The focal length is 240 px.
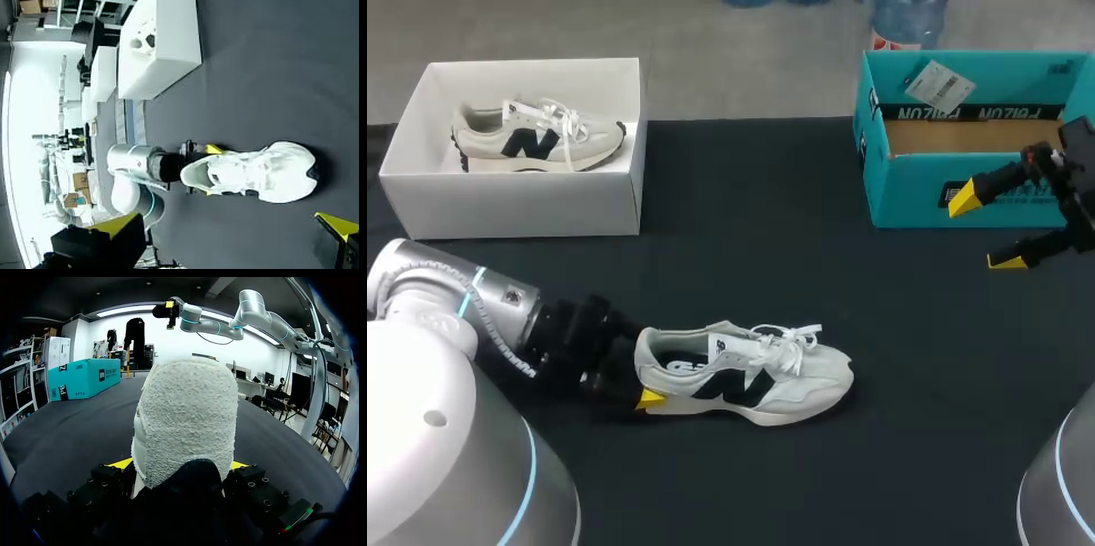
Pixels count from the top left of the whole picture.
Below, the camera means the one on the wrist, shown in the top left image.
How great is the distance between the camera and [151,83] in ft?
2.460

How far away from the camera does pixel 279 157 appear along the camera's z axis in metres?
0.336

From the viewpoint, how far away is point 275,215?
0.425m

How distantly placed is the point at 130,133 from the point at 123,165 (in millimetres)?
638

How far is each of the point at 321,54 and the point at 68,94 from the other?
4801 mm

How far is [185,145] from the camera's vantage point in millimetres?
578

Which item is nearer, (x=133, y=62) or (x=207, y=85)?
(x=207, y=85)

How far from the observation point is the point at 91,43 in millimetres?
3461

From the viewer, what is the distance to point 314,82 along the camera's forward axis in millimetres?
337

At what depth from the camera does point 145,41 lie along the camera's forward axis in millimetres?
801

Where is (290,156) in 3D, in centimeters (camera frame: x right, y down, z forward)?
(16.8, 3.4, 33.0)

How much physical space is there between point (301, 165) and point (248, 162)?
8.7 centimetres

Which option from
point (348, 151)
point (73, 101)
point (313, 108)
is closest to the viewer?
point (348, 151)

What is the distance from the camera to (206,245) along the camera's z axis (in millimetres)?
662

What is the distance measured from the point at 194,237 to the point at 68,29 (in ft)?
16.814

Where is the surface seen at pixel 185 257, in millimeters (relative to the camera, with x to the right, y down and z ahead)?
(3, 459, 802)

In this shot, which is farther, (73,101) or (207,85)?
(73,101)
